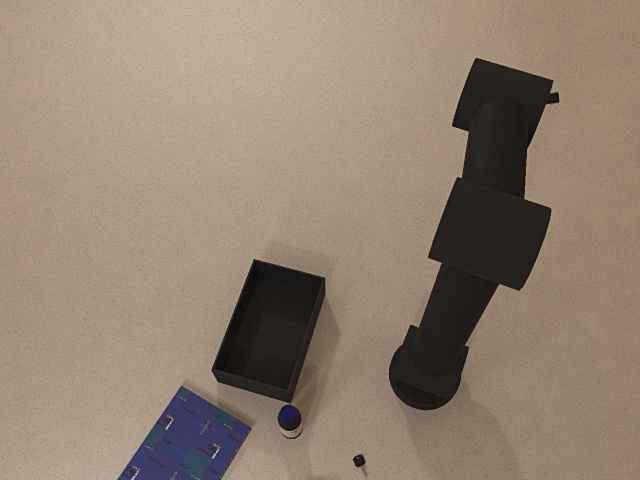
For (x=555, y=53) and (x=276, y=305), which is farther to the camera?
(x=555, y=53)

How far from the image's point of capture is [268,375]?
1322mm

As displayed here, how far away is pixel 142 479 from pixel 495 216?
862mm

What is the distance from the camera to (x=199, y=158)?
1589 millimetres

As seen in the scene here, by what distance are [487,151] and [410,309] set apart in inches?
23.90

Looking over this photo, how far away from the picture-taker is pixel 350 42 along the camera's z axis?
5.807 feet

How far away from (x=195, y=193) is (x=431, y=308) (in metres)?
0.76

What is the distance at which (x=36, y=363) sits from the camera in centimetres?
134.3

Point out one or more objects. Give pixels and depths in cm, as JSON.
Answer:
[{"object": "bin", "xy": [270, 331], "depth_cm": 136.8}]

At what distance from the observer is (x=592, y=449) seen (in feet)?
4.10

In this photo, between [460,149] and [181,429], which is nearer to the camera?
[181,429]

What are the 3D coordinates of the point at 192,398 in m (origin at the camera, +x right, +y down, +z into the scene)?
(-0.256, 0.319, 1.289)

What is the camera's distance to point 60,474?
1237mm

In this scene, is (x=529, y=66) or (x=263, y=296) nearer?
(x=263, y=296)

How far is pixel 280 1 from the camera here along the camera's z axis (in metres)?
1.85

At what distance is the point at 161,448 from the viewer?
4.080 feet

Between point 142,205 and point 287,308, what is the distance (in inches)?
17.36

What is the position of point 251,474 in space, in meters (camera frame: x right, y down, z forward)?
(-0.132, 0.451, 1.233)
